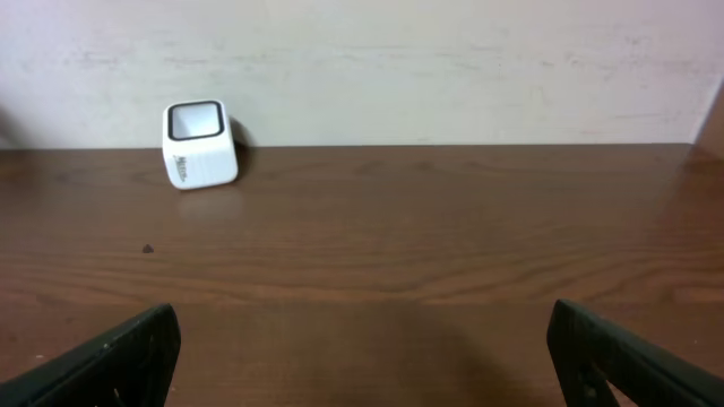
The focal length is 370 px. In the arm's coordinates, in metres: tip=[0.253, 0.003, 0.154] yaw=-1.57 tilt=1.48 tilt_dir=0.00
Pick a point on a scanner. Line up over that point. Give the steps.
Scanner: pixel (200, 143)
Spot straight below the gripper: below the image
Gap right in the image ≈ -0.211 m
Gap up in the image ≈ 0.386 m
Image right, in the arm's axes = (cos(yaw), sin(yaw)) = (cos(-1.57), sin(-1.57)) = (0.001, -1.000)
Image up, in the arm's axes = (-sin(yaw), cos(yaw)) = (1.000, 0.001)
Move = gap right × image right + gap up × image up = -0.211 × (0.001, -1.000) + 0.386 × (1.000, 0.001) = (0.386, 0.211) m
Target = tip + move = (0.253, 0.003) + (0.386, 0.211) = (0.639, 0.214) m
Distance to move = √(0.386² + 0.211²) = 0.440 m
Lined up already (within 0.02 m)? 0.440 ≥ 0.02, so no
